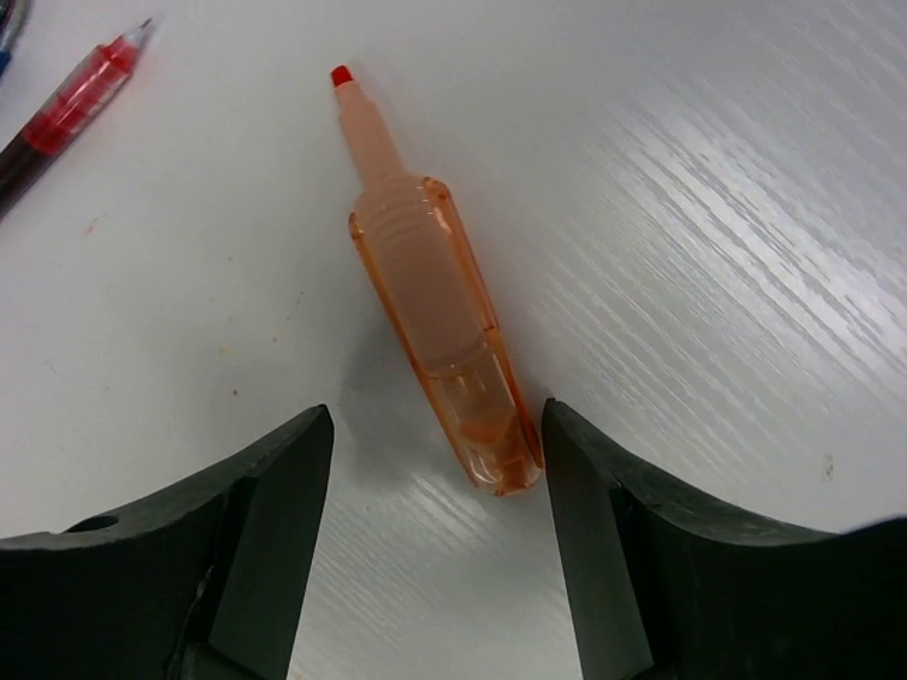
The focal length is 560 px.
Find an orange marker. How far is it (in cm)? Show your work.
Location: (404, 220)
Endpoints: (344, 66), (507, 494)
Span in pixels = sqrt((507 - 344)**2 + (494 - 66)**2) = 458 px
Real span ~ 11.7 cm
Depth = focal length * real span / span in pixels = 560 * 11.7 / 458 = 14.3 cm
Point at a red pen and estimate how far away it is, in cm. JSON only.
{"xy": [108, 67], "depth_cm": 14.7}
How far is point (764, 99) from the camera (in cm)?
12.6
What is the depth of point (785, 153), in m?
0.127
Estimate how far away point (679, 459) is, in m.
0.145
